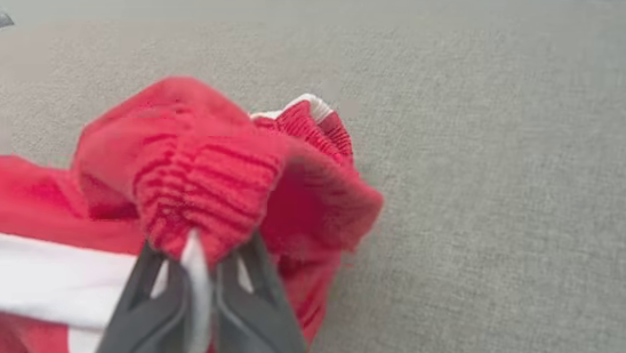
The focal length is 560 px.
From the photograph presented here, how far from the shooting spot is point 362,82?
0.328 m

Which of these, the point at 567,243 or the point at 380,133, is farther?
the point at 380,133

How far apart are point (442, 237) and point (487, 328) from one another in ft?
0.135

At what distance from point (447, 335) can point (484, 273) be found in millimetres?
29

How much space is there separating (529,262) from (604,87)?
115 millimetres

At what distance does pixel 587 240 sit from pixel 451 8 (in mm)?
209

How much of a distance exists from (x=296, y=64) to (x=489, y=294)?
0.646 ft

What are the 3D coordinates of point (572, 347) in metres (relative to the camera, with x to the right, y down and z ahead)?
(0.078, 0.052, 0.197)

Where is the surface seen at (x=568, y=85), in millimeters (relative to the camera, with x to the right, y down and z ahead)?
(119, -44, 294)

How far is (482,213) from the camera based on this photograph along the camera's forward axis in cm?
24.1

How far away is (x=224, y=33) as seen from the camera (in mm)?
429

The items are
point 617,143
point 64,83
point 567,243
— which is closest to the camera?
point 567,243

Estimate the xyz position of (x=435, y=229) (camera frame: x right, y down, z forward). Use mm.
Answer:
(47, 20, 238)

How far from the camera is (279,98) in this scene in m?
0.331

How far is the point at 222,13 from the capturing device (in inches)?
18.20

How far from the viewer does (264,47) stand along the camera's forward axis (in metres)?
0.391

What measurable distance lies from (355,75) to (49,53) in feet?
1.043

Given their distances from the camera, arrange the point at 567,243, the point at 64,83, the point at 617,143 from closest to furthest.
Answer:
the point at 567,243
the point at 617,143
the point at 64,83

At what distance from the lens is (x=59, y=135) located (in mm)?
355

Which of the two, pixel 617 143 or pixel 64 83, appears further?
pixel 64 83

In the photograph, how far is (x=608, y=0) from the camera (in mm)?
355

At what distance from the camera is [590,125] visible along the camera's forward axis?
0.885 feet
